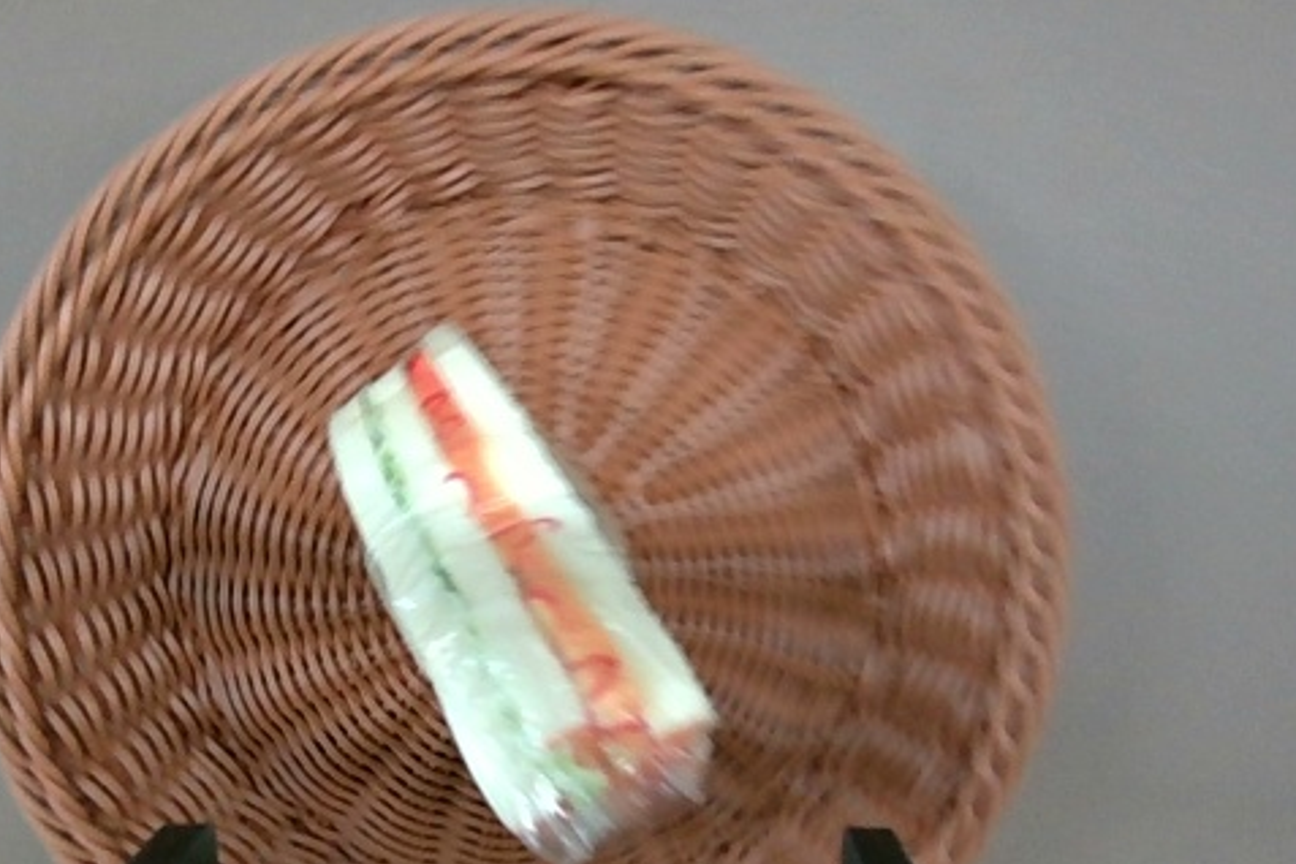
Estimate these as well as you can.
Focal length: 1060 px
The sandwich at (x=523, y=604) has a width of 5.2cm.
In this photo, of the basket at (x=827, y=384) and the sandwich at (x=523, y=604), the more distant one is the basket.
